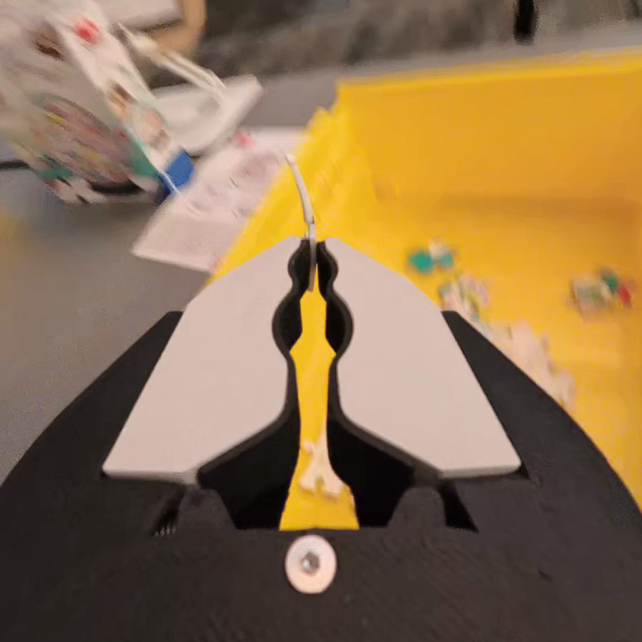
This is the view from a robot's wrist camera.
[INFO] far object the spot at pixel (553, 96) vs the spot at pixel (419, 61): the spot at pixel (419, 61)
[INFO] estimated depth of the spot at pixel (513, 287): 10.9 in
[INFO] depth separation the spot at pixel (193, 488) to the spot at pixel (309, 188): 8.1 in
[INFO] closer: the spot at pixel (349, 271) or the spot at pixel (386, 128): the spot at pixel (349, 271)
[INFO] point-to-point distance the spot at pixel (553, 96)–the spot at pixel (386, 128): 4.3 in
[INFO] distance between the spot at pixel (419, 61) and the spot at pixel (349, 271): 19.4 in
